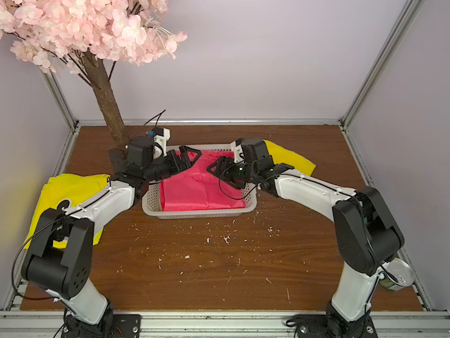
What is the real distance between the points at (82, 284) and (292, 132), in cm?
97.5
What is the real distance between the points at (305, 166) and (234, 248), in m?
0.429
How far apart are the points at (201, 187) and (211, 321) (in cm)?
37.2
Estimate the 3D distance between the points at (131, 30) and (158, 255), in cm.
66.9
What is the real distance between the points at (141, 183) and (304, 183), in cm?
37.1
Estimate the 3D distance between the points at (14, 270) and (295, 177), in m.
0.561
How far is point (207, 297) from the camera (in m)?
0.809
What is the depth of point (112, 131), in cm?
97.1
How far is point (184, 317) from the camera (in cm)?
78.8
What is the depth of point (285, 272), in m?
0.855
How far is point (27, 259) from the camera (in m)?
0.473
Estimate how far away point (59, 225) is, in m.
0.510
